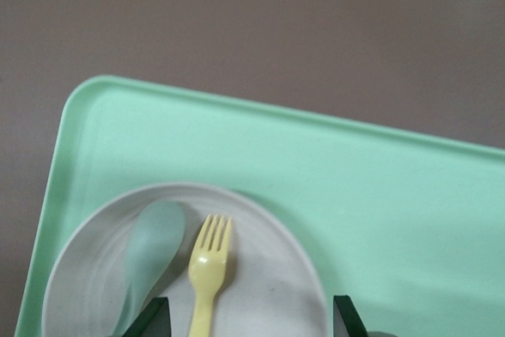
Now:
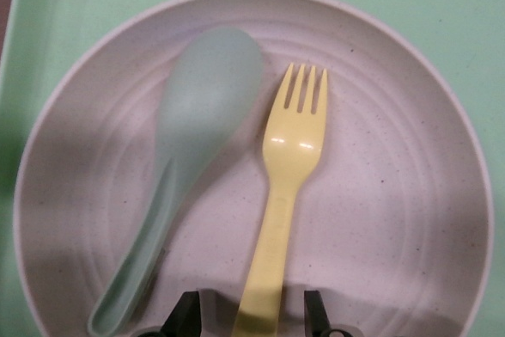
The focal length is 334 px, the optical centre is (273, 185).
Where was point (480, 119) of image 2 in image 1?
[341, 245]
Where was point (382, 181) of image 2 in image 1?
[272, 290]
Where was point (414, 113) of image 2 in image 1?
[285, 248]
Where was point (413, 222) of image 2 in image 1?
[295, 317]
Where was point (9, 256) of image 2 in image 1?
[42, 335]
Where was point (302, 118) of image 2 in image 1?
[212, 253]
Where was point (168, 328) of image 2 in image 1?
on the gripper
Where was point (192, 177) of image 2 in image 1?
[145, 292]
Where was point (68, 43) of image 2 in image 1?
[78, 201]
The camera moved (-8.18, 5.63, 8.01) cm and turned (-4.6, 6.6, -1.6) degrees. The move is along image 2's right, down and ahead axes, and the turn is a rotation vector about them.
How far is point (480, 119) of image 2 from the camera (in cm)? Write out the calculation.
Match in image 1: (341, 245)
Lens distortion: small
Without the rotation = (341, 245) rotated by (4.6, -6.6, 1.6) degrees = (300, 218)
Parallax in x = 300 - 480 = -180 px
Pixels from centre = 300 - 273 = 27 px
Depth = (focal length * move right - pixels from centre * move ahead) / parallax = (334 * (-8.18) - 27 * 8.01) / (-180) = (-2732.12 - 216.27) / (-180) = -2948.39 / (-180) = 16.4 cm
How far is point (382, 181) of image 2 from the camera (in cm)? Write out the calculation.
Match in image 1: (272, 290)
Lens distortion: small
Without the rotation = (272, 290) rotated by (4.6, -6.6, 1.6) degrees = (231, 261)
Parallax in x = 231 - 382 = -151 px
Pixels from centre = 231 - 273 = -42 px
Depth = (focal length * move right - pixels from centre * move ahead) / parallax = (334 * (-8.18) - (-42) * 8.01) / (-151) = (-2732.12 - (-336.42)) / (-151) = -2395.7 / (-151) = 15.9 cm
